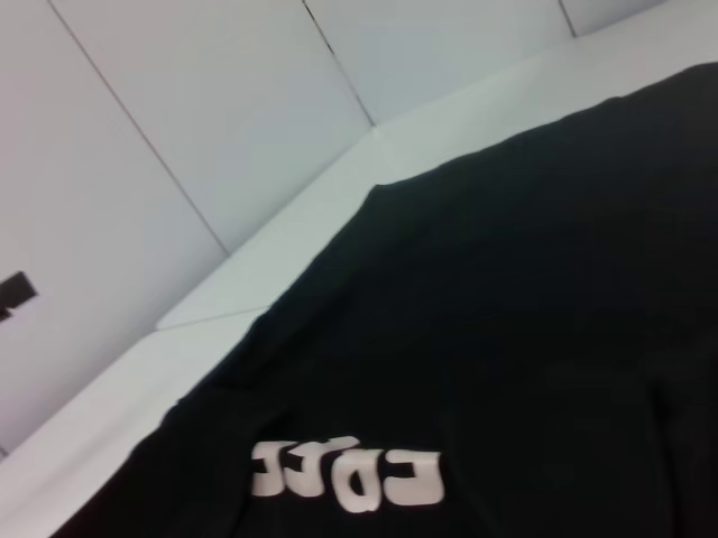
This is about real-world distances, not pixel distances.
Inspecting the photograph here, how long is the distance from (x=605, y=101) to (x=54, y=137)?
66.8 cm

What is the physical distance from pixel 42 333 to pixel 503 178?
1.949 feet

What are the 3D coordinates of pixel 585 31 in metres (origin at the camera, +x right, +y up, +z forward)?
(0.307, 0.336, 0.959)

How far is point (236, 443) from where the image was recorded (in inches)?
17.24

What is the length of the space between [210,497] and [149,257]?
60.3 cm

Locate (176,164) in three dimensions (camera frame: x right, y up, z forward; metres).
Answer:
(-0.273, 0.157, 0.990)

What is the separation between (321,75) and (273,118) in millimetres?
142

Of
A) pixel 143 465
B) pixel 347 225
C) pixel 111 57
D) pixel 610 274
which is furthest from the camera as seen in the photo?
pixel 111 57

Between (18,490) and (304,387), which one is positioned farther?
(18,490)

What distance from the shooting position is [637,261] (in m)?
0.39

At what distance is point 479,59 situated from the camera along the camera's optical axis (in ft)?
3.51

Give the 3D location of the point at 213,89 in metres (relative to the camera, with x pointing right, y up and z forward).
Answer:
(-0.230, 0.280, 1.042)

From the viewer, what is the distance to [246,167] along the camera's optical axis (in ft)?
3.50

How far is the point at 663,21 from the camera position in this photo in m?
0.80

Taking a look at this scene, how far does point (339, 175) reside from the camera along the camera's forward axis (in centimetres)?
106.5

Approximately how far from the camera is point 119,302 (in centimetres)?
91.6

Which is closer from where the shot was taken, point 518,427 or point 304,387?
point 518,427

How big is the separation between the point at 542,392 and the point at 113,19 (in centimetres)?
86.5

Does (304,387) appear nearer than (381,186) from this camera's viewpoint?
Yes

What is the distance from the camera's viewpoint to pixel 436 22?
107.6cm

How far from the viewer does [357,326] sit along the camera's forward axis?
1.694 feet

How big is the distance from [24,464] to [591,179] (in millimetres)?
598

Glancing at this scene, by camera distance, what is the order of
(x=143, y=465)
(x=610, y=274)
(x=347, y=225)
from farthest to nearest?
(x=347, y=225) > (x=143, y=465) > (x=610, y=274)
